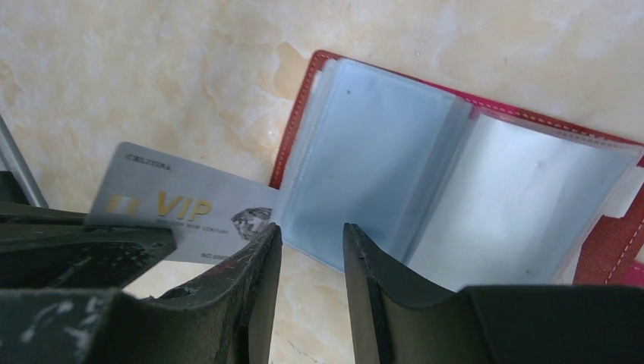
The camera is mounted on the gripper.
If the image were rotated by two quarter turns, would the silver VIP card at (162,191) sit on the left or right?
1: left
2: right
2
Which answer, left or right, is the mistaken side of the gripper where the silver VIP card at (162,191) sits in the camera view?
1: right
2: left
1
